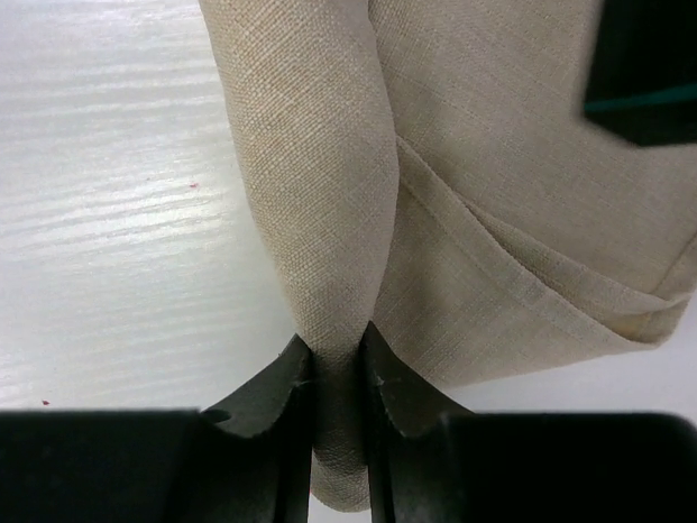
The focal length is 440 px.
more distant of the napkin at column 317, row 161 / the surface at column 55, row 323:
The surface at column 55, row 323
more distant of the surface at column 106, row 372 / the surface at column 182, row 11:
The surface at column 106, row 372
more distant of the surface at column 10, row 51 / the surface at column 525, row 227:
The surface at column 525, row 227
the surface at column 70, row 98 distance from lens:
119 mm
camera-to-surface at column 100, row 75 distance:
119 mm
